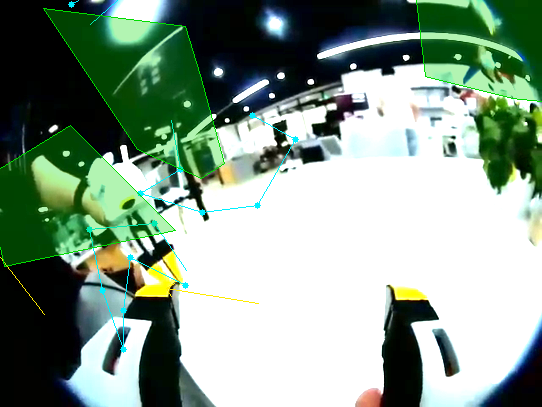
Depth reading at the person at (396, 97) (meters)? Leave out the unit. 1.53
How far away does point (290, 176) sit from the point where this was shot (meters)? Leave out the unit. 1.08
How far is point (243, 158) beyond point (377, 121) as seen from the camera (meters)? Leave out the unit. 4.42
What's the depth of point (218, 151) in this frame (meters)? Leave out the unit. 5.41
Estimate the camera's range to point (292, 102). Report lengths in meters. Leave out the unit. 5.08
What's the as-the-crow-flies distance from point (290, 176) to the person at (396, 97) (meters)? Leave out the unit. 1.81
